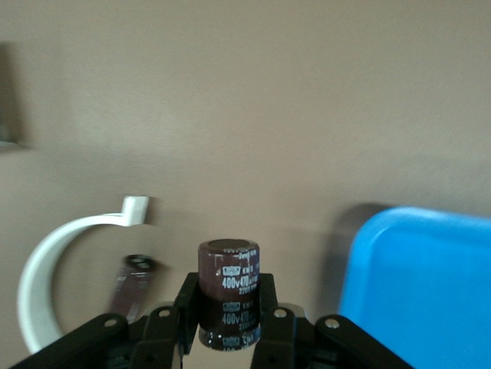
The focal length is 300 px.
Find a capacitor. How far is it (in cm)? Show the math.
Position in the image: (228, 284)
Edges: (229, 239), (229, 350)
Span in the image = 350 - 239 = 111 px
Physical span: about 5.0 cm
Depth = focal length * physical span / span in the image = 300 * 5.0 / 111 = 13.5 cm
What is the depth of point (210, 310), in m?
0.136
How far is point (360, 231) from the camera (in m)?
0.221
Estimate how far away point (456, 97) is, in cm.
23.7
